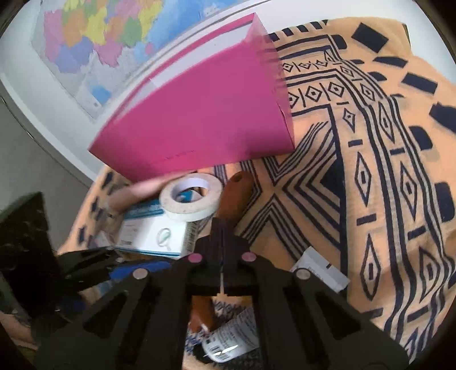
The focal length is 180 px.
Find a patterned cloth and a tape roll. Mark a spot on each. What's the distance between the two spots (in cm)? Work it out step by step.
Patterned cloth: pixel (364, 188), depth ≈ 9.4 cm
Tape roll: pixel (195, 211), depth ≈ 14.2 cm
Offset across the image ≈ 12.5 cm
Depth offset = 14.2 − 9.4 = 4.8 cm
Distance = √(offset across the image² + depth offset²) = √(12.5² + 4.8²) = 13.4 cm
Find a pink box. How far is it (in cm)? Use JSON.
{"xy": [224, 111], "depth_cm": 12.7}
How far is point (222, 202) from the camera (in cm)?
13.7
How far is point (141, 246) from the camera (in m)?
0.157
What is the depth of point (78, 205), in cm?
103.9
